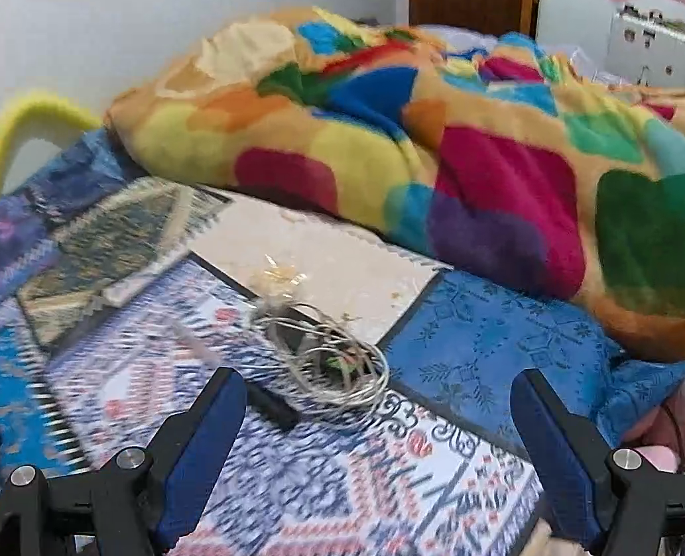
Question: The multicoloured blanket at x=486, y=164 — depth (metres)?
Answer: 0.339 m

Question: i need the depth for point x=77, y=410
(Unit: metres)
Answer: 0.235 m

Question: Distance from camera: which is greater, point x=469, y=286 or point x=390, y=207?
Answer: point x=390, y=207

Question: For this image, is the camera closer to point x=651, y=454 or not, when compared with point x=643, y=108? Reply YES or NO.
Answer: YES

